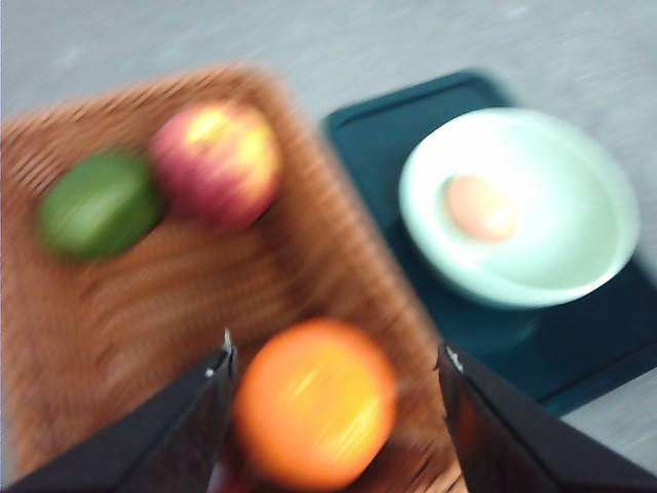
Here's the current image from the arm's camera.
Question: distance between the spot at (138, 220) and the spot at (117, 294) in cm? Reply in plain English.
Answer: The vector from the spot at (138, 220) to the spot at (117, 294) has a length of 5.0 centimeters.

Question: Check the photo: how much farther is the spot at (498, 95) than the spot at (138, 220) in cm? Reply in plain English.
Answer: The camera's distance to the spot at (498, 95) is greater than its distance to the spot at (138, 220) by 12.0 centimeters.

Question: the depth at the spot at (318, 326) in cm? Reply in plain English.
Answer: The spot at (318, 326) is at a depth of 24.4 centimeters.

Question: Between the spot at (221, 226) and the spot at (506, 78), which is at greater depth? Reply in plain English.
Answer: Depth comparison of the spot at (221, 226) and the spot at (506, 78): the farther is the spot at (506, 78).

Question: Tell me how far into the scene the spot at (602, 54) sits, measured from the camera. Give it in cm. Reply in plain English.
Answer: Judging by eye, the spot at (602, 54) is 44.5 centimeters from the camera.

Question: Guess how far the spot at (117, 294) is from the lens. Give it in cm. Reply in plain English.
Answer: The photo places the spot at (117, 294) at a depth of 29.6 centimeters.

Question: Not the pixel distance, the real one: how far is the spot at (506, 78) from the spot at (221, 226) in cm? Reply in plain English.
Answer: From the spot at (506, 78) to the spot at (221, 226) it is 29.2 centimeters.

